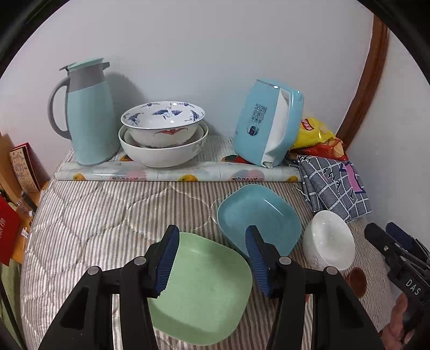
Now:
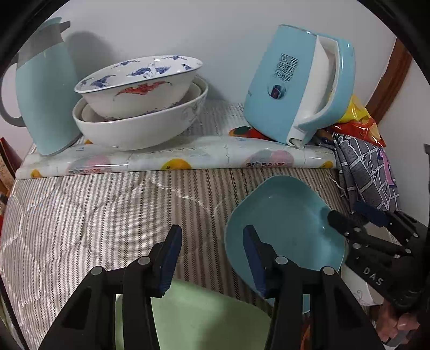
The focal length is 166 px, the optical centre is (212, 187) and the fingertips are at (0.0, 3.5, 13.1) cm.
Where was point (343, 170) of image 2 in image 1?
[305, 181]
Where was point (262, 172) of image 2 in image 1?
[243, 184]
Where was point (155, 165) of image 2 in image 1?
[175, 178]
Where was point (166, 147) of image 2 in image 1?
[181, 167]
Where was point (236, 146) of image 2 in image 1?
[226, 168]
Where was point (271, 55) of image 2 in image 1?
[249, 105]
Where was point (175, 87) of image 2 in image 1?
[189, 130]
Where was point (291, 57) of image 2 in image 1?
[262, 106]
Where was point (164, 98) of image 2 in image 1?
[182, 137]
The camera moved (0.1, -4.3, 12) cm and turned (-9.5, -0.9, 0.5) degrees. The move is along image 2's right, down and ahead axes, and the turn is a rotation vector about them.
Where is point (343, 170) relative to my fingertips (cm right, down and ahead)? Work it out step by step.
In image 1: (305, 181)
Lens distortion: too large to triangulate
Depth by eye ≈ 21.2 cm
Right of the camera ≈ 22.1 cm
Down from the camera ≈ -2.8 cm
From the fingertips = (right, down, depth) - fingertips = (22.1, -2.8, 21.2) - (0.0, 3.5, 13.1) = (22.1, -6.3, 8.1) cm
Between the fingers? no
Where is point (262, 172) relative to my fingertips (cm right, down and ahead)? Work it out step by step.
In image 1: (243, 184)
Lens distortion: too large to triangulate
Depth by eye ≈ 22.3 cm
Right of the camera ≈ 7.0 cm
Down from the camera ≈ -2.1 cm
From the fingertips = (right, down, depth) - fingertips = (7.0, -2.1, 22.3) - (0.0, 3.5, 13.1) = (7.0, -5.6, 9.2) cm
Between the fingers? no
